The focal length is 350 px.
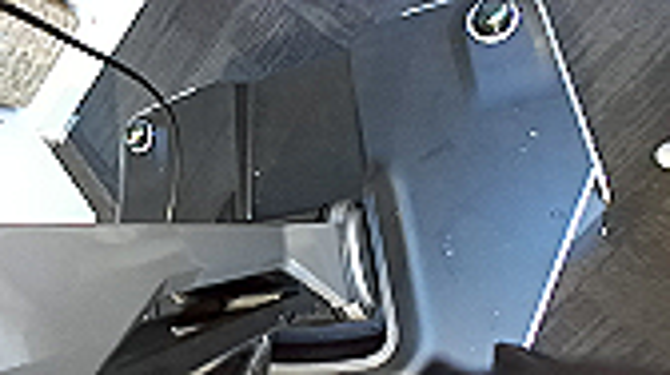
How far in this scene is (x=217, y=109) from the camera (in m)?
0.545

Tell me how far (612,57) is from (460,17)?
0.355 m

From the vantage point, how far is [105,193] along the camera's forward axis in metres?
0.970

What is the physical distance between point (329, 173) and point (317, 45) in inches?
16.86

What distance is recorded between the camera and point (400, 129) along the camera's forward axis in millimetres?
427

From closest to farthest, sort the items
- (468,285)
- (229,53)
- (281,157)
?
(468,285)
(281,157)
(229,53)

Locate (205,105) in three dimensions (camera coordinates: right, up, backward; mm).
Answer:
(-191, 136, -555)

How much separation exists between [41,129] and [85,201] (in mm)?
236

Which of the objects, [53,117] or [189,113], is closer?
[189,113]

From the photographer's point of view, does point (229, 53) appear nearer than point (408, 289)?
No

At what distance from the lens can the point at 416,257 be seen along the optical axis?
37.8 cm

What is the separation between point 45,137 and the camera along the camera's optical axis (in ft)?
3.249

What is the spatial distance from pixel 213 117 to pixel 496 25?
40.7cm

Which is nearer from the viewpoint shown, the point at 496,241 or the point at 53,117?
the point at 496,241

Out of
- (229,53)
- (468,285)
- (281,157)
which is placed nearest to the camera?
(468,285)

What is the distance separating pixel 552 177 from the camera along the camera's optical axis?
35.8cm

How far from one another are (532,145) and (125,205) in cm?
58.2

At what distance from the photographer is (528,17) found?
39.8cm

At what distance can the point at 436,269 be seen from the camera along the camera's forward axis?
368mm

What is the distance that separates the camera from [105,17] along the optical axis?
96.5cm

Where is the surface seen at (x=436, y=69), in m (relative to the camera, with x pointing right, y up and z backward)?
(0.136, 0.148, -0.424)

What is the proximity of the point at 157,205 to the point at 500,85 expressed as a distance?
0.503m

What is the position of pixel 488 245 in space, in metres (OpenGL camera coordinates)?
(0.169, -0.057, -0.361)
